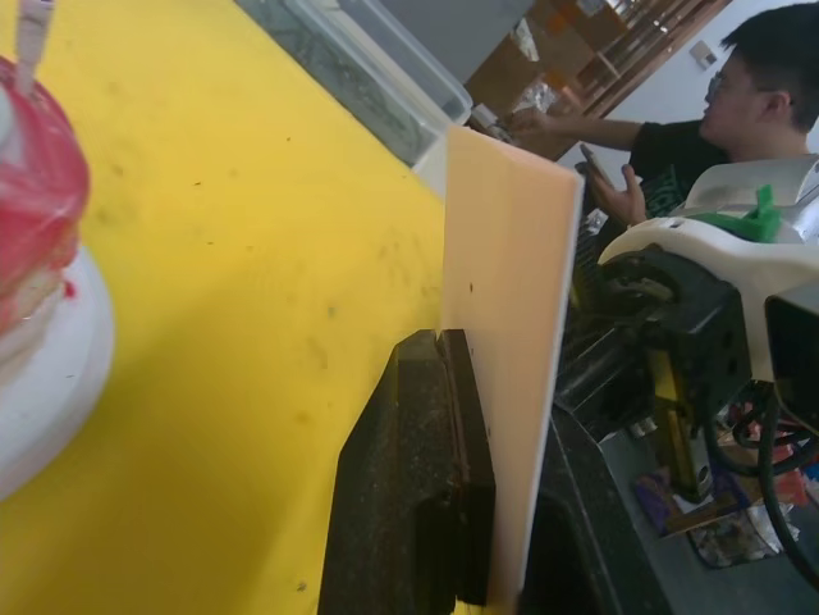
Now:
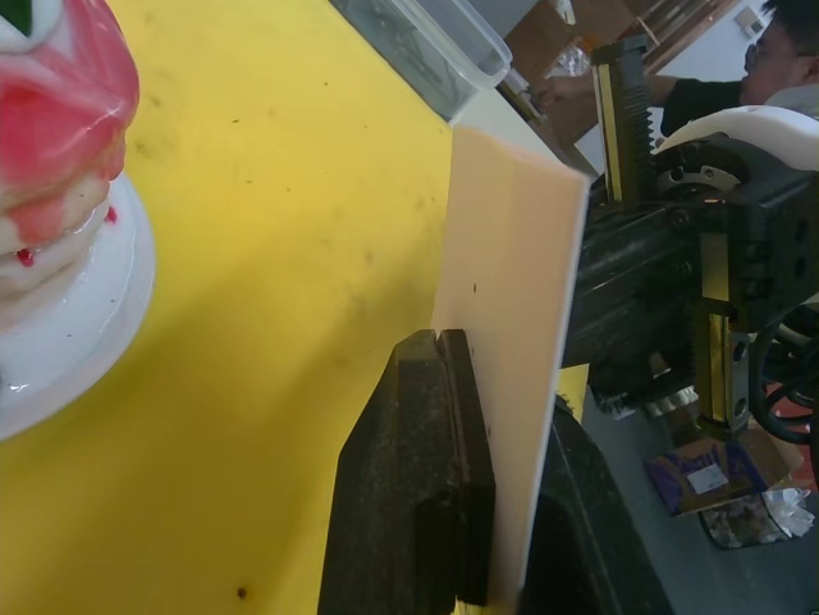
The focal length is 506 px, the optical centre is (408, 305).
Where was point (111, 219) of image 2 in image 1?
[69, 295]
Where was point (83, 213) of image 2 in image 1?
[35, 303]
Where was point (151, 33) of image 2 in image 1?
[114, 103]
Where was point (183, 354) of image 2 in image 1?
[142, 421]
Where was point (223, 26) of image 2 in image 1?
[186, 90]
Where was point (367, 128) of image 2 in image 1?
[330, 180]
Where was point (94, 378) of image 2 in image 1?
[48, 457]
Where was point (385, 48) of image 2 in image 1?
[348, 99]
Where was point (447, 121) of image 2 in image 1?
[410, 166]
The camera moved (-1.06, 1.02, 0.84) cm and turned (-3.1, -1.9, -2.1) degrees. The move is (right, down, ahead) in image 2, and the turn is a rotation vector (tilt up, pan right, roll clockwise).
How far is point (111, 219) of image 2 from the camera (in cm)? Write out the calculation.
Same point in image 1: (69, 295)
Lens distortion: small
With the camera's turn undone = (69, 295) rotated by (3.1, 1.9, 2.1) degrees = (93, 256)
Disparity in y = 256 - 219 = 37 px
Pixels from centre = 256 - 305 = -49 px
Depth = (focal length × move down - pixels from centre × move ahead) / disparity = (506 × 1.02 - (-49) × 0.84) / 37 = (516.12 - (-41.16)) / 37 = 557.28 / 37 = 15.1 cm
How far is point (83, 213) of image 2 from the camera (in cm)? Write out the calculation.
Same point in image 1: (35, 303)
Lens distortion: small
With the camera's turn undone = (35, 303) rotated by (3.1, 1.9, 2.1) degrees = (60, 263)
Disparity in y = 263 - 213 = 50 px
Pixels from centre = 263 - 305 = -42 px
Depth = (focal length × move down - pixels from centre × move ahead) / disparity = (506 × 1.02 - (-42) × 0.84) / 50 = (516.12 - (-35.28)) / 50 = 551.4 / 50 = 11.0 cm
